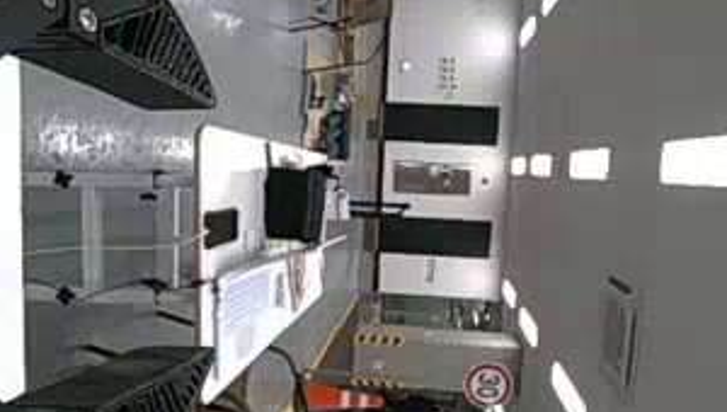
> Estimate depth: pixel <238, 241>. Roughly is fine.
Close to 4 feet.
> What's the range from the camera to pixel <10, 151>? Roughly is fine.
It's roughly 2 feet from the lens.
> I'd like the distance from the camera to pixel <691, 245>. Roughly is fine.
Somewhere near 9 feet.
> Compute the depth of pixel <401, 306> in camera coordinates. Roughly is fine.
Close to 28 feet.
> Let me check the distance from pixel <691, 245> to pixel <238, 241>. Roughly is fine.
Around 9 feet.
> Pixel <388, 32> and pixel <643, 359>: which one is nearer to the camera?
It's pixel <643, 359>.
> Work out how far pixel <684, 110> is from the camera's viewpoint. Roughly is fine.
About 10 feet from the camera.
